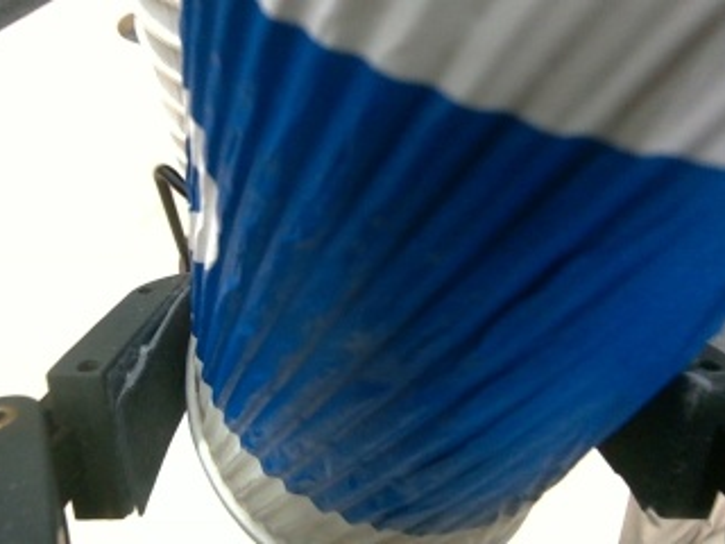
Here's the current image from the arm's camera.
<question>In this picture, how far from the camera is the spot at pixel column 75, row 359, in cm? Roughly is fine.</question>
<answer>6 cm</answer>
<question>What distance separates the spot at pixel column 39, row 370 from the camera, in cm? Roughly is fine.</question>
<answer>28 cm</answer>
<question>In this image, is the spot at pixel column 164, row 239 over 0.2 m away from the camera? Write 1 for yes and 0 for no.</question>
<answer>1</answer>
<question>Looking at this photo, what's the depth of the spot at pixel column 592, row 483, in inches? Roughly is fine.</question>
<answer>13 in</answer>
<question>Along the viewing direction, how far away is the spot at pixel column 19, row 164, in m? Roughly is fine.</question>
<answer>0.34 m</answer>
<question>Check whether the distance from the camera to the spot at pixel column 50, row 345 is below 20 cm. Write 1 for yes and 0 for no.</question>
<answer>0</answer>
